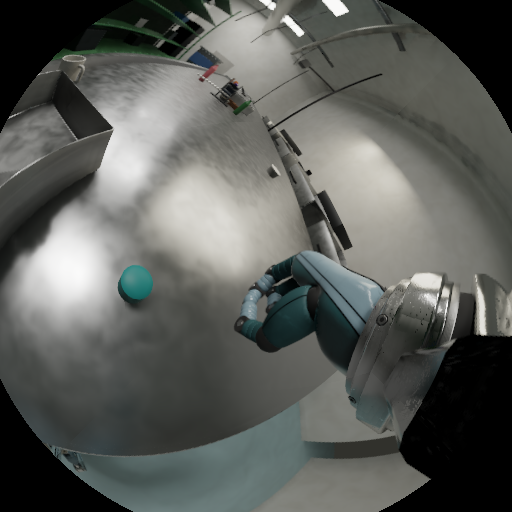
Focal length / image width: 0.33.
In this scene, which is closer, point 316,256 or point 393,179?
point 316,256

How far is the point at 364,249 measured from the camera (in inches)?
83.09

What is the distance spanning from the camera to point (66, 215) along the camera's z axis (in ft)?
0.484

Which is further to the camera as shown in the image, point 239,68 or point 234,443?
point 239,68

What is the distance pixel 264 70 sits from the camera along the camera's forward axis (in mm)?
4055

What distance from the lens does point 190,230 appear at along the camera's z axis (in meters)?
0.376

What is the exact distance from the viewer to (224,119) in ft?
3.146

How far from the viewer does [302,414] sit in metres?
1.643

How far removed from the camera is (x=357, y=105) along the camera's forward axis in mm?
3120

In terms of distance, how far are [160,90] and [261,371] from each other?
121.7cm

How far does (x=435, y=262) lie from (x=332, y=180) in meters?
2.375

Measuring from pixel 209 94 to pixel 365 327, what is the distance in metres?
1.840

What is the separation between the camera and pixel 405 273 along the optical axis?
159.6cm

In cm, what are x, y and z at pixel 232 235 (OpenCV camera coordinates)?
(-7.0, -6.1, 50.2)

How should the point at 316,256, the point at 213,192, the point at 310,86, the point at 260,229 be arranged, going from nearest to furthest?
the point at 316,256, the point at 213,192, the point at 260,229, the point at 310,86

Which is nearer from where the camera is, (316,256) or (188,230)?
(316,256)

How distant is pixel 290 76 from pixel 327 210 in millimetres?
7647

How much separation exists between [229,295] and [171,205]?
254 mm

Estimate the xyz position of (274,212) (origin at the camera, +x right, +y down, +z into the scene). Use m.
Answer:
(0.098, -0.230, 0.879)

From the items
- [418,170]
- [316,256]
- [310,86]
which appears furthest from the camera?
[310,86]

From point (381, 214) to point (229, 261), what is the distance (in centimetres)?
264.3

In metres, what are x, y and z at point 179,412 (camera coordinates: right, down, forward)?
(-0.127, 0.259, 0.178)

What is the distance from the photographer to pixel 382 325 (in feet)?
0.123
